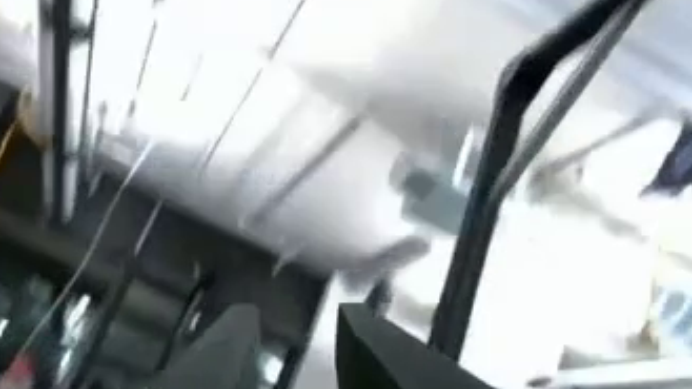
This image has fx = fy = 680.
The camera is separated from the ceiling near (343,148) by 3217 millimetres.
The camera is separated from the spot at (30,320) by 4080 millimetres.
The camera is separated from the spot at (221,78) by 3042 millimetres.
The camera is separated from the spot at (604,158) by 2691 millimetres.
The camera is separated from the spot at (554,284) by 3627 millimetres.
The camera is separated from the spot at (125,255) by 4354 millimetres.
